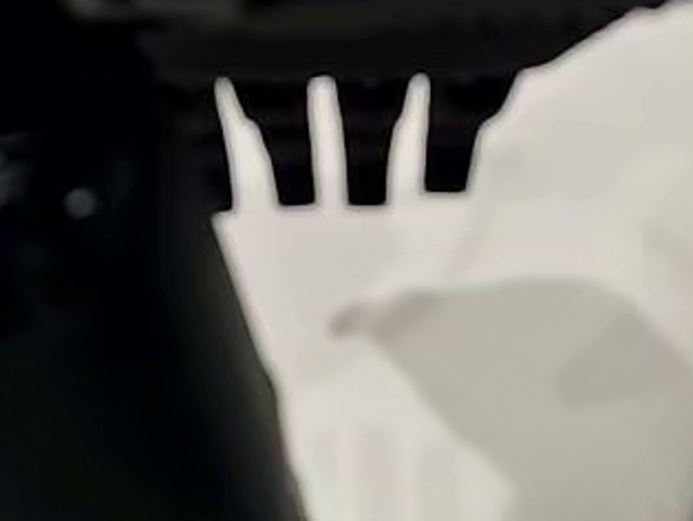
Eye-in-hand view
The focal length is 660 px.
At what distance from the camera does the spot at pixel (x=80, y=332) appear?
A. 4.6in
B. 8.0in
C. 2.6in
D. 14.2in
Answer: C.
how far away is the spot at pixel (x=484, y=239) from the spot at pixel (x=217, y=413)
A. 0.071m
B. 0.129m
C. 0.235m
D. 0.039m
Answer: C.
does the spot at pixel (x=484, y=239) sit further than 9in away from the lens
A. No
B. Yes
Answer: B.
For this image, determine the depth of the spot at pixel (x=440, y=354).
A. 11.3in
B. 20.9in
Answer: A.
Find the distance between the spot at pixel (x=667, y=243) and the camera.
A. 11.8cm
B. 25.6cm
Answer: B.
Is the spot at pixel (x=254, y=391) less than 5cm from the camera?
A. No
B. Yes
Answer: A.
